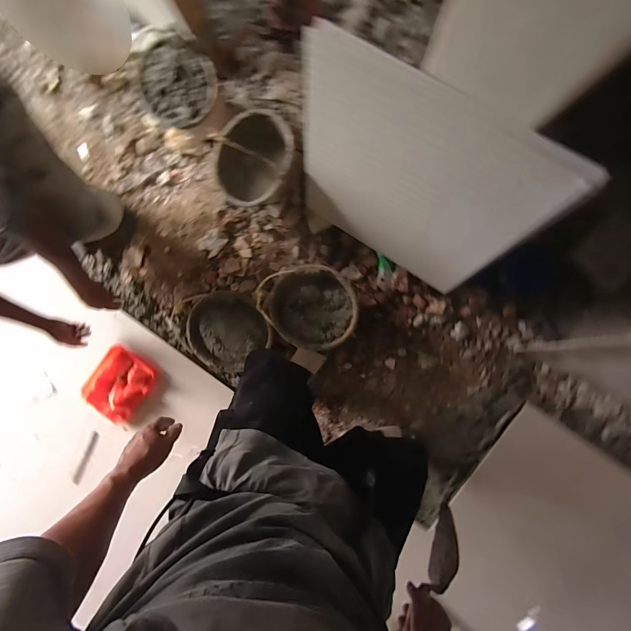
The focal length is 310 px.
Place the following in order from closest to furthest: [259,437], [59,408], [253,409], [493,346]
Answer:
[259,437] < [253,409] < [493,346] < [59,408]

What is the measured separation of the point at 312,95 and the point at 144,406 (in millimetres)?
1171

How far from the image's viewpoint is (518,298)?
1.12m

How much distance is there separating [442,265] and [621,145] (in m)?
1.11

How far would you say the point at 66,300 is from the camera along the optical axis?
3.946 feet

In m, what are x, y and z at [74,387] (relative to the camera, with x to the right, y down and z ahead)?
(-0.940, 0.280, 1.215)

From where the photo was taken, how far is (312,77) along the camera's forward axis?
67.6 cm

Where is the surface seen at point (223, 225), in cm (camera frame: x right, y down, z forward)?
(-35.2, -34.3, 119.0)

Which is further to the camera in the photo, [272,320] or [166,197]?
[166,197]

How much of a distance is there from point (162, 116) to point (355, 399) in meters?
1.18

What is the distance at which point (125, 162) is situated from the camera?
1.21 meters

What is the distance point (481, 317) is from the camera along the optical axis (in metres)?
1.14

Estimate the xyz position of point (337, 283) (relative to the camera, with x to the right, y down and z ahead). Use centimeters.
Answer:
(7.2, -10.4, 100.4)

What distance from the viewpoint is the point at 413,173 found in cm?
74.6

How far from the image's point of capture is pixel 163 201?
1212mm

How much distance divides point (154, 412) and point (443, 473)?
43.54 inches

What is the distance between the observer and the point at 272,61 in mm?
1152

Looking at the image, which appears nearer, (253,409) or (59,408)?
(253,409)

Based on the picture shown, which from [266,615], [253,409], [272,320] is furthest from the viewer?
[272,320]

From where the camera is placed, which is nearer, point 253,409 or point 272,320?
point 253,409

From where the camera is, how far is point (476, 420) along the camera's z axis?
3.709 feet

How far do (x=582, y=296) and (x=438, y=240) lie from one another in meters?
0.73

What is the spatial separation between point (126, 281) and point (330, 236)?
0.82 meters
